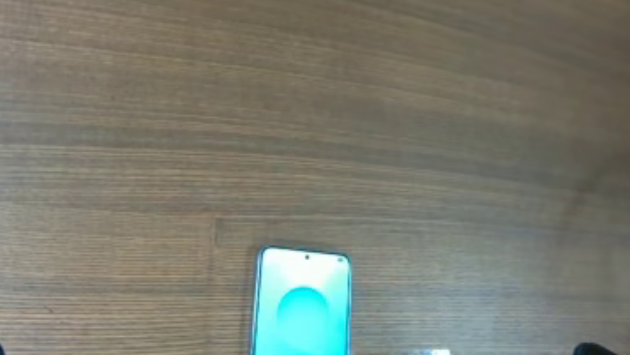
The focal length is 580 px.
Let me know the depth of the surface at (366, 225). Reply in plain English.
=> 0.435 meters.
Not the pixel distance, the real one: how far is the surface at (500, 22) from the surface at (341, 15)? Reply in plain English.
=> Straight line: 0.171 meters.
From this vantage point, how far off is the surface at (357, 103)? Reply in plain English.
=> The surface at (357, 103) sits about 0.455 meters away.
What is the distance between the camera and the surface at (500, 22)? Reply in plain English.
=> About 0.541 meters from the camera.
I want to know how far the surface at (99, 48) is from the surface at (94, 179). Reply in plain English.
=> It's about 0.089 meters.
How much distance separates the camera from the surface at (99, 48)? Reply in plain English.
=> That's 0.375 meters.
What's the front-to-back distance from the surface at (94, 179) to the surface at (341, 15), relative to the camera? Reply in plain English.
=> It's 0.107 meters deeper.
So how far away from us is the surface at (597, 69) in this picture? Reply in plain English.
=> 0.586 meters or so.
